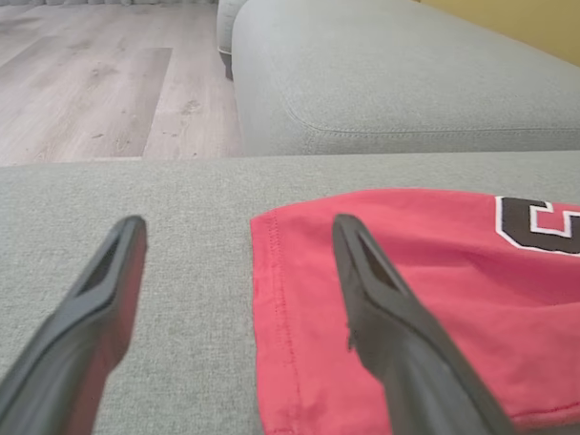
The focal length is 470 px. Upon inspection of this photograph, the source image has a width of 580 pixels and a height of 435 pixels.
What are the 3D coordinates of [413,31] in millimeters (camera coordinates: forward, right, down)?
(924, 240, -367)

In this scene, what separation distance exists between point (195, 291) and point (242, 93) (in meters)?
0.845

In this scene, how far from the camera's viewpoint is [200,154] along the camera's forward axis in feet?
4.049

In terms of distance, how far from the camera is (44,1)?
3.138 m

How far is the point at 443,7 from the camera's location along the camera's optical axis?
4.570 ft

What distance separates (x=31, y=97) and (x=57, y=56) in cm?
57.7

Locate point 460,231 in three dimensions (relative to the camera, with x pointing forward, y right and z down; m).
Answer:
(0.252, 0.087, 0.007)

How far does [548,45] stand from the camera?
96.8 centimetres

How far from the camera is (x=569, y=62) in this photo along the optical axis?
91.4 cm

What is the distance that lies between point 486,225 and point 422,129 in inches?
14.10

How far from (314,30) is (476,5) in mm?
560

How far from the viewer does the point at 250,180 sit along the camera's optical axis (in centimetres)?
37.4

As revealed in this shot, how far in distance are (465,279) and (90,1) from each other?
146.37 inches

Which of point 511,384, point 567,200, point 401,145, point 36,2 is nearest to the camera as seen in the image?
point 511,384

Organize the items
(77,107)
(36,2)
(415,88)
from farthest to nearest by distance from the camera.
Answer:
1. (36,2)
2. (77,107)
3. (415,88)

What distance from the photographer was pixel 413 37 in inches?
34.38

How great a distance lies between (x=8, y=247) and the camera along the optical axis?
284 millimetres

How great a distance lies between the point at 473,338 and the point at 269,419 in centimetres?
8.8

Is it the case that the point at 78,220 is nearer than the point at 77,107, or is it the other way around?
the point at 78,220

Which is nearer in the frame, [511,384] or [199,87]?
[511,384]

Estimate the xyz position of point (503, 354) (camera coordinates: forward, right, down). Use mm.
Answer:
(190, 81, 53)

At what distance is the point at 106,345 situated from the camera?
7.4cm

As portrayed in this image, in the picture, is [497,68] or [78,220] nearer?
[78,220]
